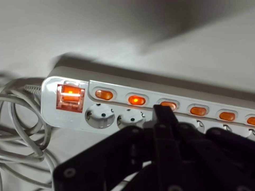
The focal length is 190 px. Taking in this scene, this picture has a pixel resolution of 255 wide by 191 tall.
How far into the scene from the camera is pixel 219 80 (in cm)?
27.8

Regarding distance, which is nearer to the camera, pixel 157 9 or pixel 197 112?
pixel 157 9

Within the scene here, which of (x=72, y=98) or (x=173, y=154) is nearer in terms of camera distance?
(x=173, y=154)

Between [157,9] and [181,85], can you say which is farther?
[181,85]

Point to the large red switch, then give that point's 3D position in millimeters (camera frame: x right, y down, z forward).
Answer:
[70,94], at (-71, -1, 241)

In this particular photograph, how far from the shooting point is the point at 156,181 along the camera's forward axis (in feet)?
0.27

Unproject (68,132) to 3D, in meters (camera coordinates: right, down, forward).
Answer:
(-0.094, 0.059, 0.308)

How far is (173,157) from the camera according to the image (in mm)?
90

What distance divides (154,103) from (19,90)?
181mm

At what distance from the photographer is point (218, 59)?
264mm

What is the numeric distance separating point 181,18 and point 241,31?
0.08 meters

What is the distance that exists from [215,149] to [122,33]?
0.19 meters

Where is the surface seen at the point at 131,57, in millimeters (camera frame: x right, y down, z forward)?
(5, -50, 258)

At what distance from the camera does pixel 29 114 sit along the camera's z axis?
292 millimetres

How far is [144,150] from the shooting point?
0.12m

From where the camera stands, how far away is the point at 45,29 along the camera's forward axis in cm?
23.8

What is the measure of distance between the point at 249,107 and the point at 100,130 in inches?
8.09

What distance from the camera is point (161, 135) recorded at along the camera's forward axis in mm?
116
